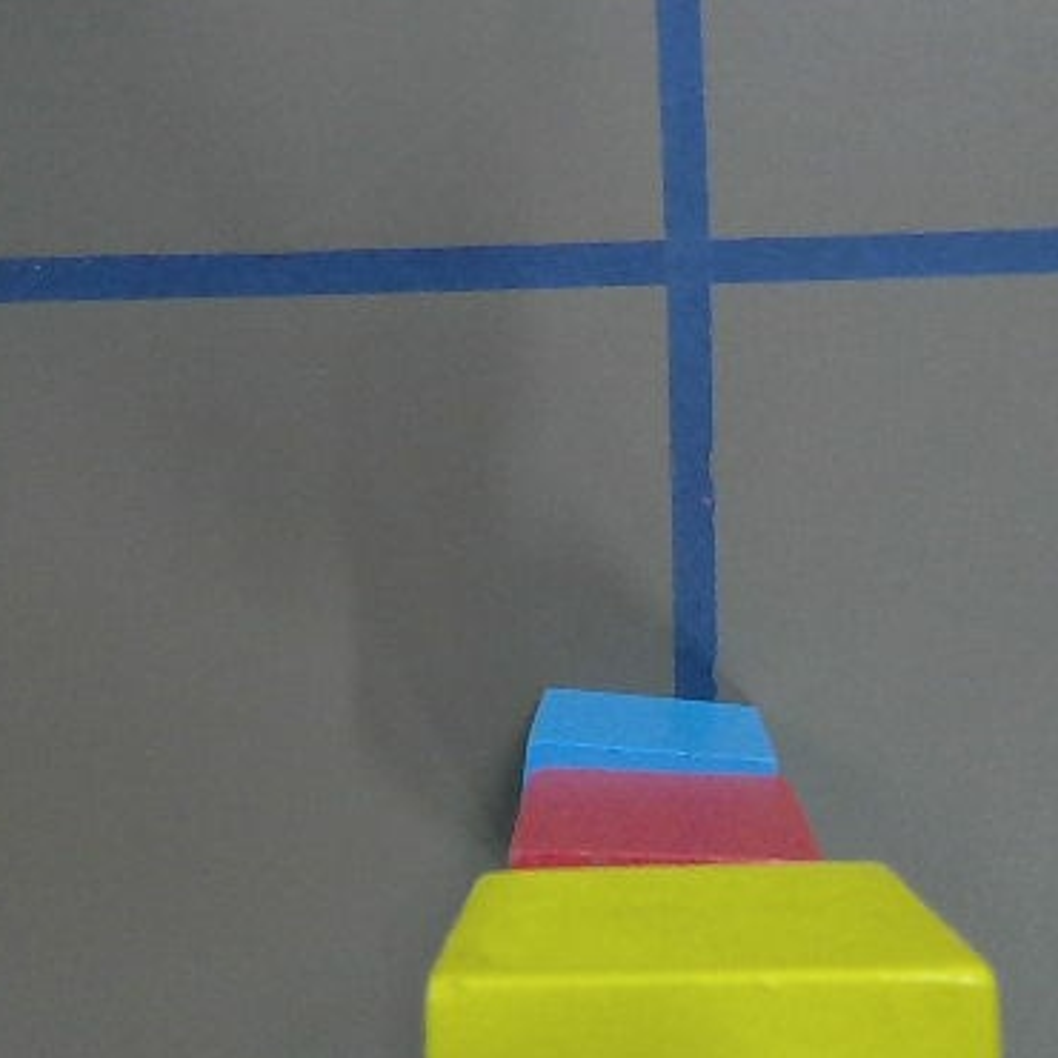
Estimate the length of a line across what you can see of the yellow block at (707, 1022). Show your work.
Real size ≈ 5.2 cm
Edges: (427, 1022), (996, 1022)
Size in the image = 996 − 427 = 569 px
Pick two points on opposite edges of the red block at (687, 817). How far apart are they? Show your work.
Real size ≈ 4.9 cm
Edges: (518, 817), (804, 817)
Size in the image = 804 − 518 = 286 px
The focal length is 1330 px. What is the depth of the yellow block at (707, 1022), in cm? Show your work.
Depth = focal length × real size / size in the image = 1330 × 5.2 / 569 = 12.2 cm
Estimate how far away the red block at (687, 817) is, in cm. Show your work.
Depth = focal length × real size / size in the image = 1330 × 4.9 / 286 = 22.8 cm
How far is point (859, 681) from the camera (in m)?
0.303
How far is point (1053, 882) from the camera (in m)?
0.305
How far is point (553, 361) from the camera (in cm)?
29.9
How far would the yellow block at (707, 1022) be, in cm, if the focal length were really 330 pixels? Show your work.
Depth = focal length × real size / size in the image = 330 × 5.2 / 569 = 3.0 cm
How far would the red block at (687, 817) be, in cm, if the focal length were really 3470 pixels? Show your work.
Depth = focal length × real size / size in the image = 3470 × 4.9 / 286 = 59.5 cm
